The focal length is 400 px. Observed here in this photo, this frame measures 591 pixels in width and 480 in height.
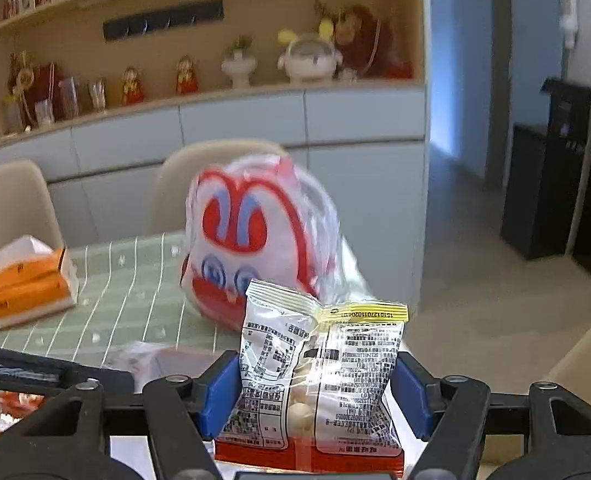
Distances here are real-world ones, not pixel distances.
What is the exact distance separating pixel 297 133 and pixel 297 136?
1.3 centimetres

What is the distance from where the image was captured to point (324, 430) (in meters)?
0.116

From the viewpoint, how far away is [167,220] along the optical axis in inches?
38.82

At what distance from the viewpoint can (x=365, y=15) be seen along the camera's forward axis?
1416 millimetres

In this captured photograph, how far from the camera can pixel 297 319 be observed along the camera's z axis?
0.452 ft

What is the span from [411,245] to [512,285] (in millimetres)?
736

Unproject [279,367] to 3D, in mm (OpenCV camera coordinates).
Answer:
(-5, 40, 125)

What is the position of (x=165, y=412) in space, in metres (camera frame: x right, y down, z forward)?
(-0.028, 0.036, 0.079)

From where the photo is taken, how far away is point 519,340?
1.525 metres

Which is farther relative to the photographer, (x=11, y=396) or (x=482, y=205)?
(x=482, y=205)

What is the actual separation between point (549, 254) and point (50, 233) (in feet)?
8.039

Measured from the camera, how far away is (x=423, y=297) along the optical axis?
186.5 cm

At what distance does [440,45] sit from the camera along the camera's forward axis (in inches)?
101.92

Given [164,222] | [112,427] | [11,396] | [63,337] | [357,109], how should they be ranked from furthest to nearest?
[357,109] → [164,222] → [63,337] → [11,396] → [112,427]

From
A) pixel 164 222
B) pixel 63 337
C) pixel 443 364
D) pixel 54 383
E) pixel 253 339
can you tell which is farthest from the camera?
pixel 443 364

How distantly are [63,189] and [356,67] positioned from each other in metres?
1.201

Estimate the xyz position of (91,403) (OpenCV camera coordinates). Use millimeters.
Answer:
(-44, 34, 75)

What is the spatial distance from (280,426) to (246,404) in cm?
1.3

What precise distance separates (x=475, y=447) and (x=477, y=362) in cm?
161.3

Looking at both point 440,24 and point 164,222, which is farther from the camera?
point 440,24

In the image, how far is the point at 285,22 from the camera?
55.92 inches

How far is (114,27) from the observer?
1.377 m

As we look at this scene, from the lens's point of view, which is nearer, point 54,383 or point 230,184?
point 54,383
